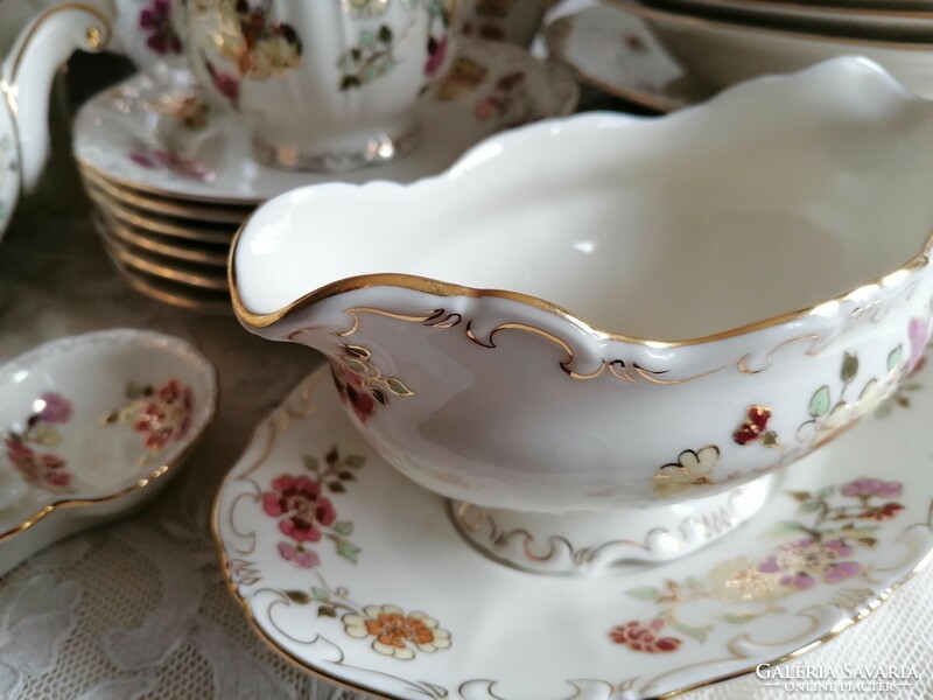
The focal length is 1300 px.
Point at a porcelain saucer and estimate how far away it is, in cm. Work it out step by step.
Pixel: (221, 145)
Edge pixels: (77, 155), (577, 96)
Apparent span = sqrt((577 - 77)^2 + (155 - 96)^2) = 503 px
True span: about 18.6 cm
Depth = focal length * true span / apparent span = 1300 * 18.6 / 503 = 48.1 cm
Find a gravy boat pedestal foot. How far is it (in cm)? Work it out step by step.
Pixel: (607, 532)
Edge pixels: (471, 544), (765, 502)
Apparent span = sqrt((765 - 471)^2 + (544 - 502)^2) = 297 px
True span: about 7.8 cm
Depth = focal length * true span / apparent span = 1300 * 7.8 / 297 = 34.1 cm
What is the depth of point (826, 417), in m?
0.31
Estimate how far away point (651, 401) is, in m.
0.29
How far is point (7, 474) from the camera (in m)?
0.39
